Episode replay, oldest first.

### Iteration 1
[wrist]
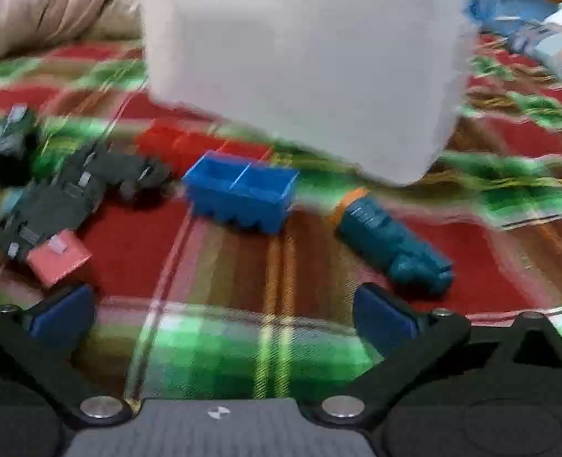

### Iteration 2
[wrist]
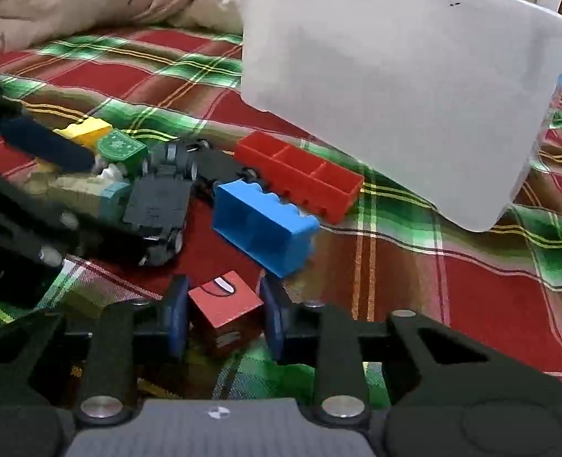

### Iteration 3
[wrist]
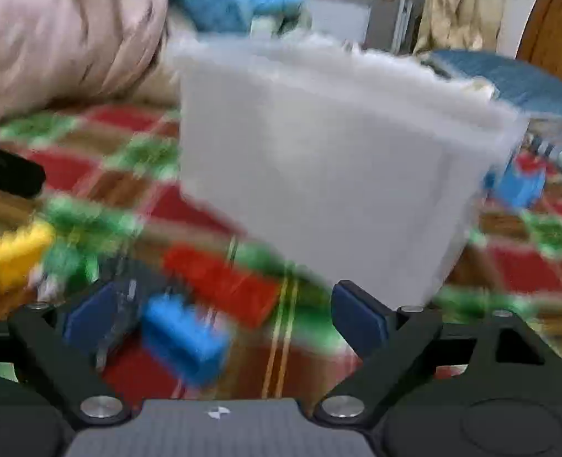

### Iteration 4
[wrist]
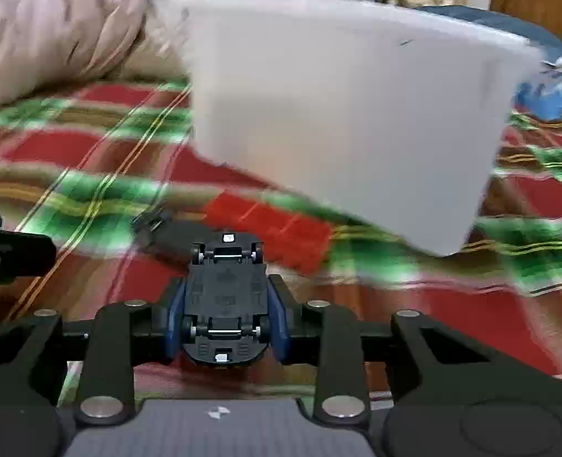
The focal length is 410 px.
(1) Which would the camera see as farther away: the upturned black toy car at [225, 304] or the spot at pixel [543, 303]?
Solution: The spot at pixel [543, 303] is farther.
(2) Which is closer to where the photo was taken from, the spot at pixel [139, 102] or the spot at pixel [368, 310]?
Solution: The spot at pixel [368, 310], I think.
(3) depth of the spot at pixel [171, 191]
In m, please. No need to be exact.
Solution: About 0.29 m.
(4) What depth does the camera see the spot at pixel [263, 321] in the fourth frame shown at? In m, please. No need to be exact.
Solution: Close to 0.12 m.
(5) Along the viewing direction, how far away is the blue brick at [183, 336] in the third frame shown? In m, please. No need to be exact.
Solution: Approximately 0.20 m.
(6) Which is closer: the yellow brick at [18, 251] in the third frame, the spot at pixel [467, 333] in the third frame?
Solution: The spot at pixel [467, 333] in the third frame, I think.
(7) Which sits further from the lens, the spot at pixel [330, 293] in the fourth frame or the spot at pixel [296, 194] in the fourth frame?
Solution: The spot at pixel [296, 194] in the fourth frame sits farther back.
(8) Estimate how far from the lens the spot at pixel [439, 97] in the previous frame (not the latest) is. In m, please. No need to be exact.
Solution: Approximately 0.34 m.
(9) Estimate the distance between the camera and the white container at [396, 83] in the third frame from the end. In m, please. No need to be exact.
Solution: About 0.24 m.
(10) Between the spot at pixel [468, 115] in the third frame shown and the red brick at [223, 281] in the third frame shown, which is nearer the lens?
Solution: The red brick at [223, 281] in the third frame shown, it seems.
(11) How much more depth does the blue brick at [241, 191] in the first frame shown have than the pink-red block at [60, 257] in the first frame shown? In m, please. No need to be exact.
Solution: The blue brick at [241, 191] in the first frame shown sits 0.04 m further back.
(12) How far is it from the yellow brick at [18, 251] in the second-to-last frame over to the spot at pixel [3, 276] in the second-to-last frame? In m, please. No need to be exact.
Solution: Close to 0.02 m.
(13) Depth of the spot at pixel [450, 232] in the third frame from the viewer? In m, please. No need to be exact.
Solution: Somewhere near 0.23 m.
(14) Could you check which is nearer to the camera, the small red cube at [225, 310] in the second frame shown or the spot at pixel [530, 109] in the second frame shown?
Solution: That would be the small red cube at [225, 310] in the second frame shown.
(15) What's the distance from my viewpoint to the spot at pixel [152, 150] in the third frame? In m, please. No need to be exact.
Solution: Approximately 0.44 m.
